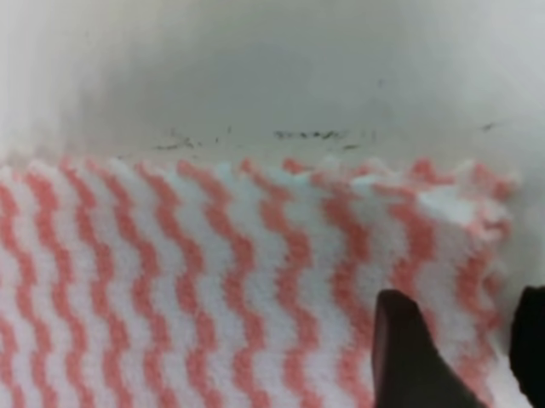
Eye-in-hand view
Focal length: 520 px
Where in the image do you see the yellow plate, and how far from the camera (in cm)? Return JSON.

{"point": null, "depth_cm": null}

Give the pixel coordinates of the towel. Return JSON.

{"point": [256, 281]}

